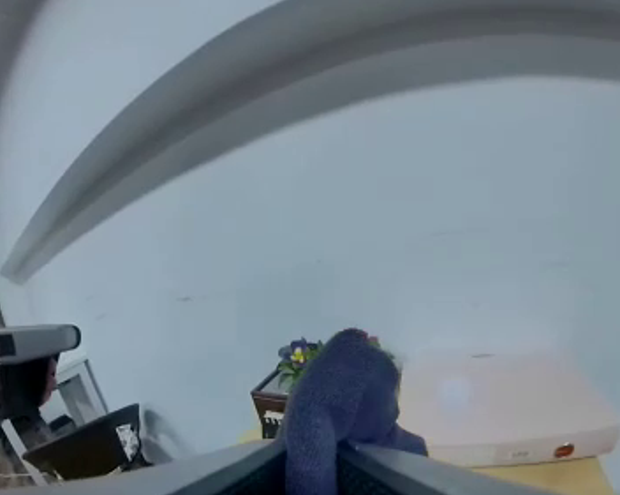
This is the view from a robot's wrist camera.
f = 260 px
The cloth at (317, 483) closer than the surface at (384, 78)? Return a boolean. true
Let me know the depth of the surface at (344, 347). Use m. 0.104
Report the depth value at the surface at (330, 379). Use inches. 3.7
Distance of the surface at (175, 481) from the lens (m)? 0.052
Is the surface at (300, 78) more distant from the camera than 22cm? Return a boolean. true
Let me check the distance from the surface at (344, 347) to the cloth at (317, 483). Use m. 0.055
